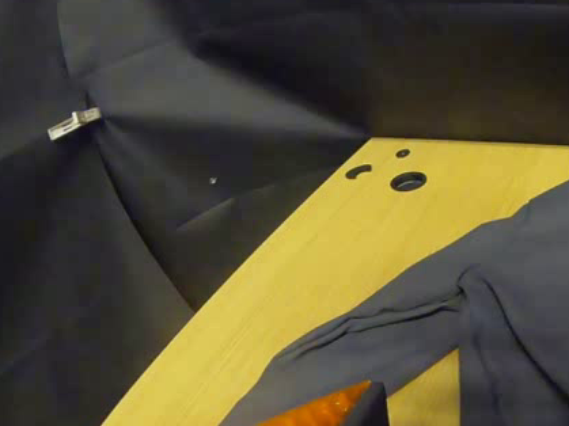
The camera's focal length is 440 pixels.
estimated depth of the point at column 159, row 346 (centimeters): 82.4
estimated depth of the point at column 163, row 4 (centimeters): 70.1
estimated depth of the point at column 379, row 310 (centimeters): 39.1
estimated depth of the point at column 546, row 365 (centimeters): 27.1
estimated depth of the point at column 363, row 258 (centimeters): 49.9
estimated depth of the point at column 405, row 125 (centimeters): 66.7
